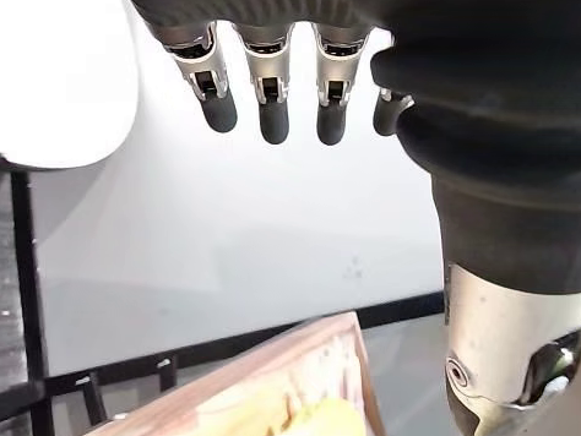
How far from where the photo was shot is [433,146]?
0.08m

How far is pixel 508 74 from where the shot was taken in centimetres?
5.6

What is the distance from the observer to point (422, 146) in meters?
0.08

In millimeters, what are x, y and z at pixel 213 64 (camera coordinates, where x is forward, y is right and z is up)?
(137, -27, 55)

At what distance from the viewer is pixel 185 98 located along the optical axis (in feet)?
2.44

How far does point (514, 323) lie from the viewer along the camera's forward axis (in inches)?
3.96

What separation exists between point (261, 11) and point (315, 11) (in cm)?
1.2

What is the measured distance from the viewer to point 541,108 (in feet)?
0.19

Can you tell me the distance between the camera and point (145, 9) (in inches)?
3.58

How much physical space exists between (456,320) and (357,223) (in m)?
0.58

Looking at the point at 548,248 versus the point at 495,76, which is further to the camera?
the point at 548,248

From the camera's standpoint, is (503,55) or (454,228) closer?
(503,55)

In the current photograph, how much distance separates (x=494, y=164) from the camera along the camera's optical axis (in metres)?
0.07

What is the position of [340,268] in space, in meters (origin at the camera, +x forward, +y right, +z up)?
(0.678, 0.093, -0.095)

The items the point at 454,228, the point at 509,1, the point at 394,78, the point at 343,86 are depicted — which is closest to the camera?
the point at 509,1

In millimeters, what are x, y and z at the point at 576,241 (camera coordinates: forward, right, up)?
(77, 62, -5)

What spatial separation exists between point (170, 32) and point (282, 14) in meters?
0.03

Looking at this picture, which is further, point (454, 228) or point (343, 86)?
point (343, 86)

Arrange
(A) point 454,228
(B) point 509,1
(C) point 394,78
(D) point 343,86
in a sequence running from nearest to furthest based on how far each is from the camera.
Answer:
(B) point 509,1
(C) point 394,78
(A) point 454,228
(D) point 343,86

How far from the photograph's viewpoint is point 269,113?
0.18 m

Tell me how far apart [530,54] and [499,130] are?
0.01 metres

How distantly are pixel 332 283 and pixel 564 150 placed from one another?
62.5 centimetres
